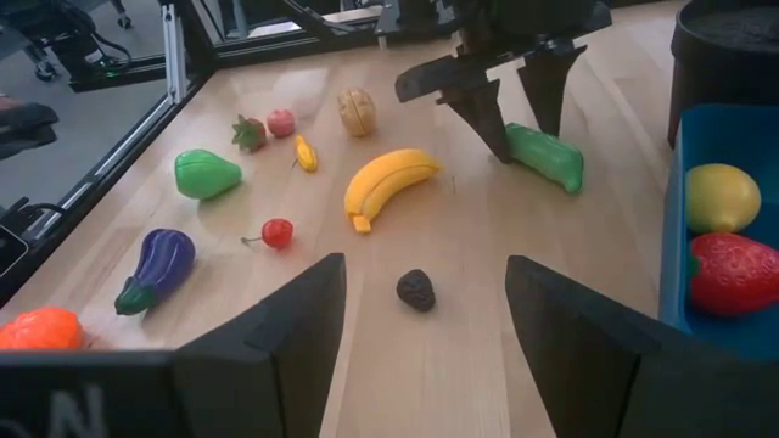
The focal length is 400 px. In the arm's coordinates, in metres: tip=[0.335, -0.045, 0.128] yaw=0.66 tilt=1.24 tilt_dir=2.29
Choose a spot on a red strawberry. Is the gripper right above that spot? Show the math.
Red strawberry: at (737, 274)
Where the gripper would land: below the picture
Gap right in the picture: about 0.154 m
Gap up in the picture: about 0.063 m
Picture right, in the arm's axes = (cos(yaw), sin(yaw)) = (cos(0.66), sin(0.66)) = (0.790, 0.613)
Picture up, in the arm's axes = (-sin(yaw), cos(yaw)) = (-0.613, 0.790)
Move = gap right * picture right + gap up * picture up = 0.154 * (0.790, 0.613) + 0.063 * (-0.613, 0.790) = (0.083, 0.144) m
Goal = tip + move = (0.335, -0.045) + (0.083, 0.144) = (0.418, 0.099) m
Distance to move = sqrt(0.083^2 + 0.144^2) = 0.166 m
Lined up (within 0.02 m)? 0.166 >= 0.02, so no
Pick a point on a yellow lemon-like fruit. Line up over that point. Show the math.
Yellow lemon-like fruit: at (721, 197)
Where the gripper would land: below the picture
Gap right in the picture: about 0.177 m
Gap up in the picture: about 0.115 m
Picture right, in the arm's axes = (cos(yaw), sin(yaw)) = (cos(0.66), sin(0.66)) = (0.790, 0.613)
Picture up, in the arm's axes = (-sin(yaw), cos(yaw)) = (-0.613, 0.790)
Move = gap right * picture right + gap up * picture up = 0.177 * (0.790, 0.613) + 0.115 * (-0.613, 0.790) = (0.069, 0.199) m
Goal = tip + move = (0.335, -0.045) + (0.069, 0.199) = (0.404, 0.154) m
Distance to move = sqrt(0.069^2 + 0.199^2) = 0.211 m
Lined up before the move (within 0.02 m)? 0.211 >= 0.02, so no
